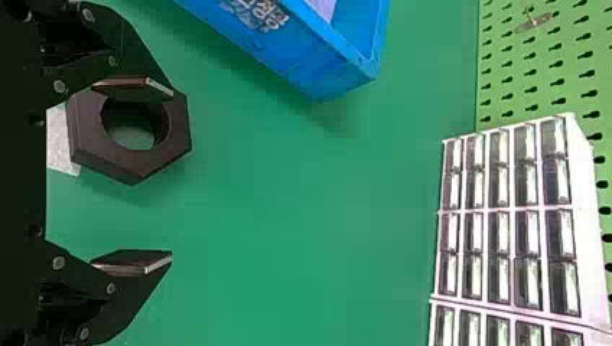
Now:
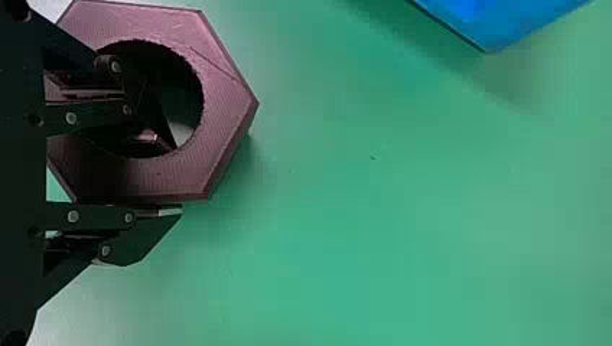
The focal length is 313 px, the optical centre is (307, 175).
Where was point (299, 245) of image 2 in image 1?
[206, 224]
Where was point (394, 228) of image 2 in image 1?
[264, 211]
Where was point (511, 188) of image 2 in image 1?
[335, 184]
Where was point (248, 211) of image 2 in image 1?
[173, 203]
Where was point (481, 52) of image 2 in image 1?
[315, 103]
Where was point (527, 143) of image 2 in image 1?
[344, 157]
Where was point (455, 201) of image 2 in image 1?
[301, 193]
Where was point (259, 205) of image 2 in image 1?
[179, 200]
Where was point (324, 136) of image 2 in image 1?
[219, 155]
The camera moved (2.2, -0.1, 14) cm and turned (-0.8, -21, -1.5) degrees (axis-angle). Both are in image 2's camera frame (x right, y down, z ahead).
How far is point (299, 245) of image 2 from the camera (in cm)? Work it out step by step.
Match in image 1: (206, 224)
Lens distortion: small
Without the rotation = (206, 224) rotated by (0.8, 21, 1.5) degrees = (323, 216)
Parallax in y = 216 - 245 = -29 px
Pixels from centre = 216 - 175 = 41 px
Depth = (focal length × move down - pixels from centre × move ahead) / parallax = (313 × (-0.1) - 41 × 14) / (-29) = (-31.3 - 574) / (-29) = -605.3 / (-29) = 20.9 cm
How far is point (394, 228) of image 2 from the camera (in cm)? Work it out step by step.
Match in image 1: (264, 211)
Lens distortion: small
Without the rotation = (264, 211) rotated by (0.8, 21, 1.5) degrees = (379, 207)
Parallax in y = 207 - 228 = -21 px
Pixels from centre = 207 - 175 = 32 px
Depth = (focal length × move down - pixels from centre × move ahead) / parallax = (313 × (-0.1) - 32 × 14) / (-21) = (-31.3 - 448) / (-21) = -479.3 / (-21) = 22.8 cm
